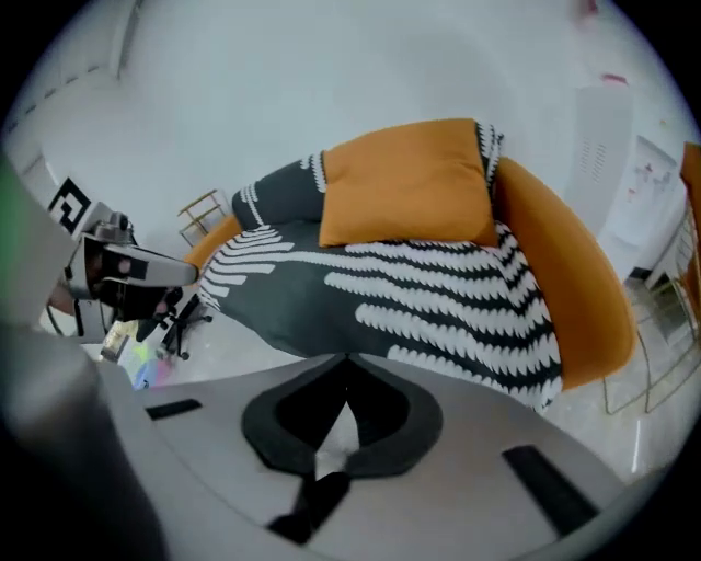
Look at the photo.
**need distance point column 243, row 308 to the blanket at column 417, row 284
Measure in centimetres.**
approx. 57.0cm

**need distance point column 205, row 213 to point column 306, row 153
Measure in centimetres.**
approx. 98.4cm

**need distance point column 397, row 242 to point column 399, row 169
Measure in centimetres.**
approx. 19.4cm

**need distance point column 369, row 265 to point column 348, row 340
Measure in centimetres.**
approx. 18.6cm

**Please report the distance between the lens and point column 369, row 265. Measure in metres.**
approx. 0.409m

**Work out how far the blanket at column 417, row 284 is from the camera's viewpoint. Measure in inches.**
approx. 13.1in

